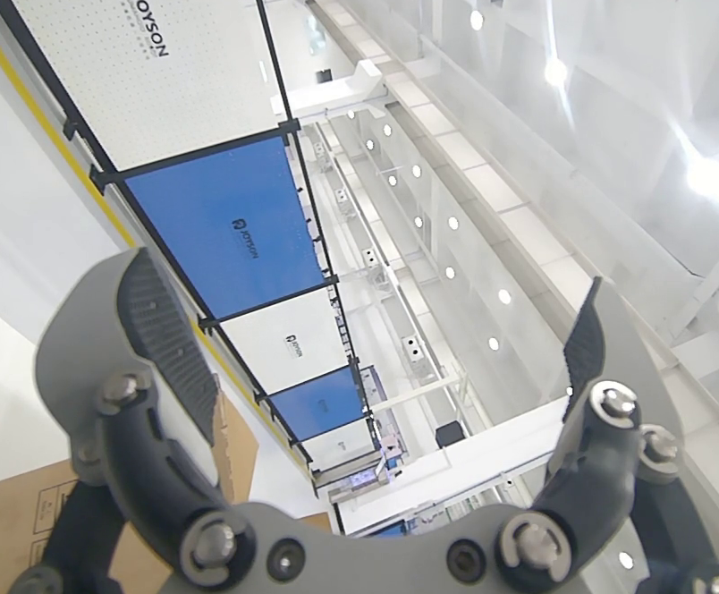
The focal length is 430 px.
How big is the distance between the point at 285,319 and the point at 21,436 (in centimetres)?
328.9

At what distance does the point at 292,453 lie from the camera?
5.396 metres

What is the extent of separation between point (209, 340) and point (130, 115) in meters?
1.860

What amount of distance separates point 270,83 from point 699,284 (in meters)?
6.169

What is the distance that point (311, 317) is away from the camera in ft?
12.547

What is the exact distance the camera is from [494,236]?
8516mm

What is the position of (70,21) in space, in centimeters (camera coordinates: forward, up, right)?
(180.6, 123.3, -131.4)

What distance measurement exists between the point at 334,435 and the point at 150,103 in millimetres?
4493

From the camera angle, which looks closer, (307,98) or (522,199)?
(522,199)

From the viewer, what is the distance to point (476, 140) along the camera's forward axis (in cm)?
900.4

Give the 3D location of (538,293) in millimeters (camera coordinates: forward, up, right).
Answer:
(7776, 54, 3304)

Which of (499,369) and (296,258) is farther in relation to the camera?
(499,369)

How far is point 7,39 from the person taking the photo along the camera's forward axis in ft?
5.973

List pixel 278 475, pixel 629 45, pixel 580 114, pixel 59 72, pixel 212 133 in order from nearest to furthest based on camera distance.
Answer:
pixel 59 72
pixel 212 133
pixel 278 475
pixel 629 45
pixel 580 114

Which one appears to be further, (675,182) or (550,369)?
(550,369)

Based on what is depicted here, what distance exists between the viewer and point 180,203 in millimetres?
2671

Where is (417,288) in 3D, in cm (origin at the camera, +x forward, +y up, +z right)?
(976.3, 19.9, 132.7)

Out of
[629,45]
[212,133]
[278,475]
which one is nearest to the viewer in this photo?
[212,133]

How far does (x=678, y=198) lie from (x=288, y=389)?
564.2cm

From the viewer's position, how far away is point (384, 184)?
10665 millimetres

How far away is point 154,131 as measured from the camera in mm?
2293

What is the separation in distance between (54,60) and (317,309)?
8.116 feet

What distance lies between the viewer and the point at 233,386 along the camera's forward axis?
3.833m
